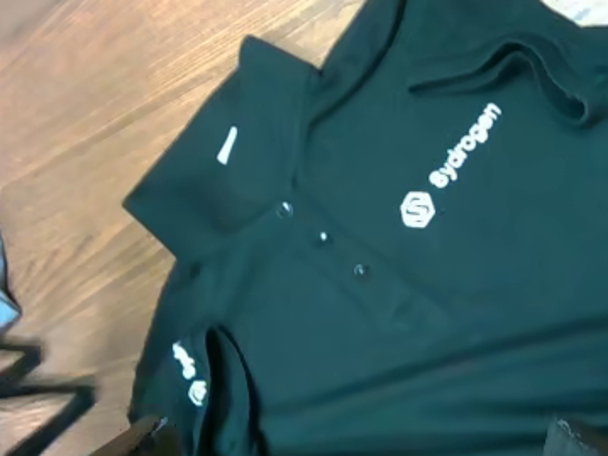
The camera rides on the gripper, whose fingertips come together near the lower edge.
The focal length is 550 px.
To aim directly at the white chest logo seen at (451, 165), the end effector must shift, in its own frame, down.
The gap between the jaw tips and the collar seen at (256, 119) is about 38 cm.
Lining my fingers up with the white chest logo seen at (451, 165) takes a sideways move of 6 cm to the right.
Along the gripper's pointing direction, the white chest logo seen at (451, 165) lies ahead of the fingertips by 28 cm.
